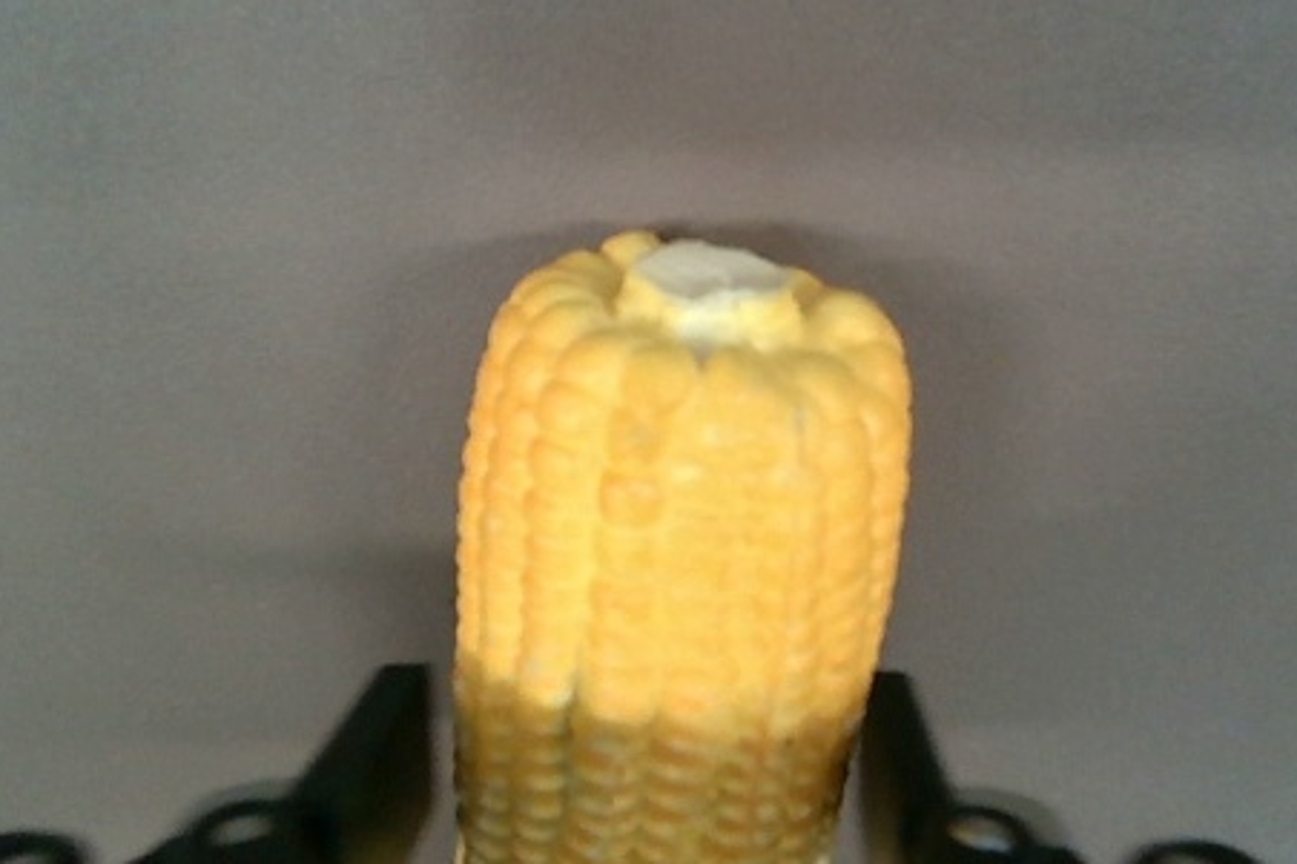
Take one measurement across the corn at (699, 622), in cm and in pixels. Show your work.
Real size ~ 4.7 cm
Edges: (459, 615), (881, 628)
Size in the image = sqrt((881 - 459)**2 + (628 - 615)**2) = 422 px
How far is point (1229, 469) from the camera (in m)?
0.156
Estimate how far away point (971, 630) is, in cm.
16.7
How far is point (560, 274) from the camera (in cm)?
12.3
